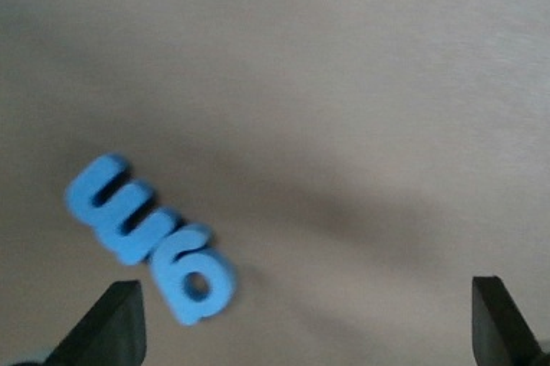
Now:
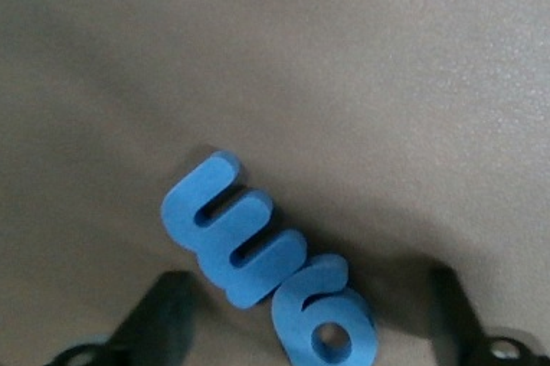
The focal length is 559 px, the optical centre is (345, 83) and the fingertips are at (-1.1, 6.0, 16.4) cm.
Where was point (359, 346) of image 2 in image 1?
[218, 288]
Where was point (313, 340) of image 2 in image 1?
[182, 286]
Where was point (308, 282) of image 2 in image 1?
[177, 243]
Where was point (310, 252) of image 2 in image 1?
[178, 220]
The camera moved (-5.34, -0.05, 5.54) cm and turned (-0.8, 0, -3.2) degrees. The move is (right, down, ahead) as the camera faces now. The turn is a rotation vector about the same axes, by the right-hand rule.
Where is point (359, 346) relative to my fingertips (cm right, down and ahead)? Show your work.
Match in image 1: (218, 288)
Lens distortion: small
Corrected for the turn = (218, 288) rotated by (0.8, 0, 3.2) degrees = (208, 272)
Parallax in x = 208 - 359 = -151 px
Pixels from centre = 208 - 345 = -137 px
Depth = (focal length * move right - pixels from centre * move ahead) / parallax = (559 * (-5.34) - (-137) * 5.54) / (-151) = (-2985.06 - (-758.98)) / (-151) = -2226.08 / (-151) = 14.7 cm
Right of the camera = (x - centre x) * depth / focal length = (359 - 345) * 14.7 / 559 = 0.4 cm
Down from the camera = (y - centre y) * depth / focal length = (346 - 83) * 14.7 / 559 = 6.9 cm
From the fingertips = (right, down, depth) - fingertips = (0.4, 6.9, 14.7) - (-1.1, 6.0, 16.4) = (1.5, 0.9, -1.7) cm
If I closed now, would that point be between the fingertips? yes
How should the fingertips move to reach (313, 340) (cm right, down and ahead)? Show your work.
Match in image 1: (182, 286)
Lens distortion: small
Corrected for the turn = (182, 286) rotated by (0.8, 0, 3.2) degrees = (172, 268)
Parallax in x = 172 - 313 = -141 px
Pixels from centre = 172 - 345 = -173 px
Depth = (focal length * move right - pixels from centre * move ahead) / parallax = (559 * (-5.34) - (-173) * 5.54) / (-141) = (-2985.06 - (-958.42)) / (-141) = -2026.64 / (-141) = 14.4 cm
Right of the camera = (x - centre x) * depth / focal length = (313 - 345) * 14.4 / 559 = -0.8 cm
Down from the camera = (y - centre y) * depth / focal length = (340 - 83) * 14.4 / 559 = 6.6 cm
From the fingertips = (right, down, depth) - fingertips = (-0.8, 6.6, 14.4) - (-1.1, 6.0, 16.4) = (0.3, 0.6, -2.0) cm
If I closed now, would that point be between the fingertips? yes
